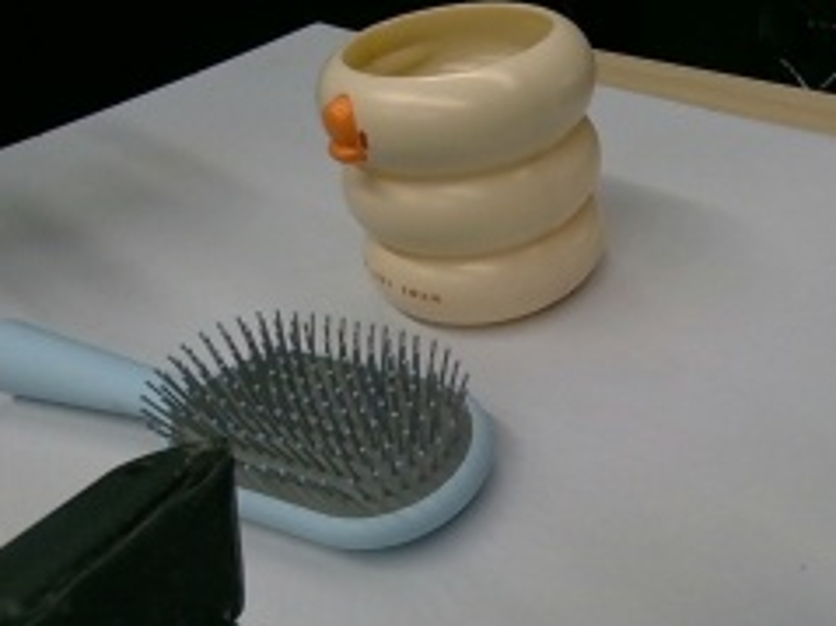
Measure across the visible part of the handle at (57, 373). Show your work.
Physical span ≈ 2.6 cm
Edges: (51, 400), (68, 336)
Apparent span = sqrt((68 - 51)^2 + (400 - 336)^2) = 66 px
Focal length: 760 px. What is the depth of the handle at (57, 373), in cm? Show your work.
Distance from the camera = focal length * physical span / apparent span = 760 * 2.6 / 66 = 29.9 cm
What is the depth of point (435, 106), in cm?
24.7
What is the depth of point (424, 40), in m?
0.309
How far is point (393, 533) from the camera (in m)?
0.228
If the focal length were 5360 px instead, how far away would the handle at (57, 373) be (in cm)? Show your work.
Distance from the camera = focal length * physical span / apparent span = 5360 * 2.6 / 66 = 211.2 cm
